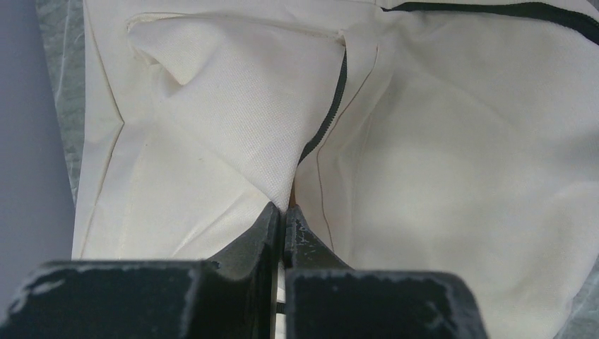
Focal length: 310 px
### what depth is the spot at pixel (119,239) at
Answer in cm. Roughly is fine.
31

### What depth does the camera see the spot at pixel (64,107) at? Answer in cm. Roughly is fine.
34

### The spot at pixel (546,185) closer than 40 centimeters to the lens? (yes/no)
Yes

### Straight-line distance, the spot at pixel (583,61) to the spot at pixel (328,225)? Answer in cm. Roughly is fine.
18

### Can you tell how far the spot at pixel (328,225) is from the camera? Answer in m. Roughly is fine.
0.23

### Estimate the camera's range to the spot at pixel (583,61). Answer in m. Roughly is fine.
0.16

